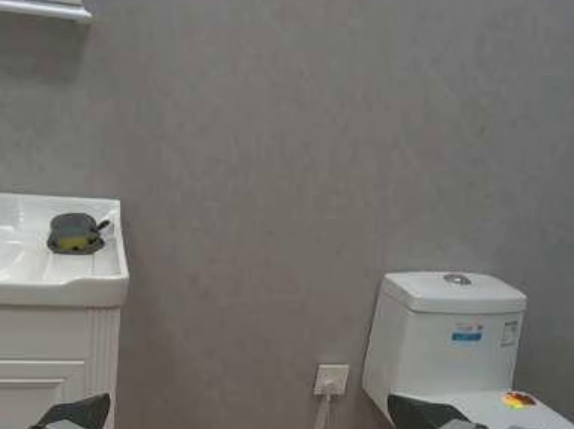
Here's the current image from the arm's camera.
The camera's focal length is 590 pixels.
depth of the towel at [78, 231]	1.1 m
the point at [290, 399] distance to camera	1.6 m
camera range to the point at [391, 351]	1.5 m
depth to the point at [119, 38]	1.2 m
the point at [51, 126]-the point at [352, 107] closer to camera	the point at [51, 126]
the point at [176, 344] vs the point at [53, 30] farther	the point at [176, 344]
